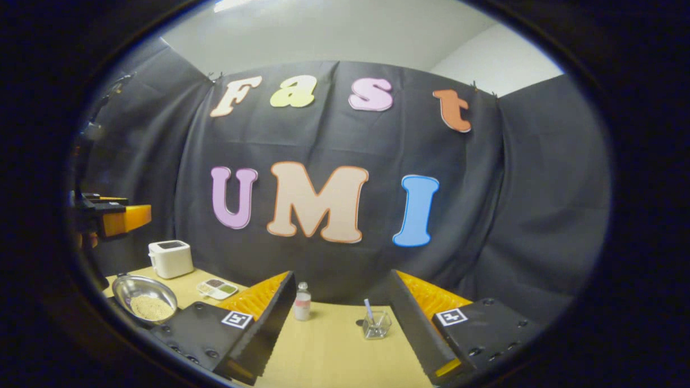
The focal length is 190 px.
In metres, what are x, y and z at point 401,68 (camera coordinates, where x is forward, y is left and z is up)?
(0.704, -0.300, 0.753)

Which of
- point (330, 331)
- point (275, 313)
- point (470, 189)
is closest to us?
point (275, 313)

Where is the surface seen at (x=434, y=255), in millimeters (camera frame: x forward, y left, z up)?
(618, -353, -274)

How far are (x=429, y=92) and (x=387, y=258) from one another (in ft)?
2.874

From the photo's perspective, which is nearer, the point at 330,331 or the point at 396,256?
the point at 330,331

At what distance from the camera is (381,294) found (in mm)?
651

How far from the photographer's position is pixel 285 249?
2.149 feet

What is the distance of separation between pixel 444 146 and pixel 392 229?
0.446 metres

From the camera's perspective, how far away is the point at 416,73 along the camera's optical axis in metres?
0.701

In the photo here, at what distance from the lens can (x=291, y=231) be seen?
639 millimetres

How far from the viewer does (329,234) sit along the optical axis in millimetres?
650

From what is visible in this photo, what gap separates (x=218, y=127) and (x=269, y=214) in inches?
22.91

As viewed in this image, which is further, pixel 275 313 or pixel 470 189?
pixel 470 189

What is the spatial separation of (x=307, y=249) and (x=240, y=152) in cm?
53.6

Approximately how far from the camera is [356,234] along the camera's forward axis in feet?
2.133

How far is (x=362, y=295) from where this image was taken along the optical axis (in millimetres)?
658

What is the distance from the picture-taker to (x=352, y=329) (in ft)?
1.506
